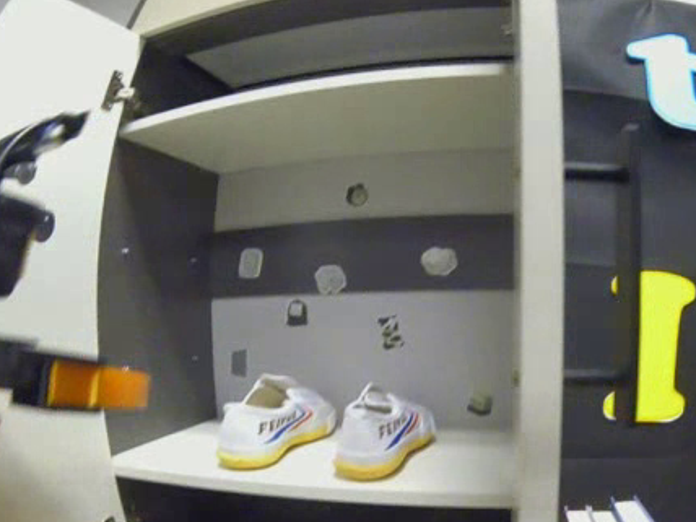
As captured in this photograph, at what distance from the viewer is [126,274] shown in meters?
0.631

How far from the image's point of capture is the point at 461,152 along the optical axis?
0.737 m

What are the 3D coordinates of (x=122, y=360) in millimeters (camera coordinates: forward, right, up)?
(608, -292, -119)

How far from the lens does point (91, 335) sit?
0.547 metres

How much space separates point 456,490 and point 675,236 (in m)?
0.686

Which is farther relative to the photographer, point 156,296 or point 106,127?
point 156,296

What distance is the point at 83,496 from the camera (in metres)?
0.471

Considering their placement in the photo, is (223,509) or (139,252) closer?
(139,252)

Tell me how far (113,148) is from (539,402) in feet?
2.018

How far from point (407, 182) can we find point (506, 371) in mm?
338

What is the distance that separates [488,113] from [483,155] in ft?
0.513

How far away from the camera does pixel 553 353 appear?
163 millimetres

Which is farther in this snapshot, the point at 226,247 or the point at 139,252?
the point at 226,247

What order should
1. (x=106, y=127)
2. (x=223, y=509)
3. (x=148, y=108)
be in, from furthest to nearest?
(x=223, y=509) → (x=148, y=108) → (x=106, y=127)

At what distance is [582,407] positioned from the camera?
0.779 m

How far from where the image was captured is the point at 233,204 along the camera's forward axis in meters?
0.836

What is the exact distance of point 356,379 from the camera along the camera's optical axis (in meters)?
0.732

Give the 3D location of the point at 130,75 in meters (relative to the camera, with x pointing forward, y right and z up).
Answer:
(0.593, -0.297, 0.285)

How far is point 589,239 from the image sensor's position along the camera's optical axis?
2.693 ft

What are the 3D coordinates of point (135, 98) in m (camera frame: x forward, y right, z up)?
(0.607, -0.288, 0.251)

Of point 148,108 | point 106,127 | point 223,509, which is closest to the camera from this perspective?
point 106,127

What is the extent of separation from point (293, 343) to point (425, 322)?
0.668 feet

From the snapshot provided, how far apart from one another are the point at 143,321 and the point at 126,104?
0.319 meters
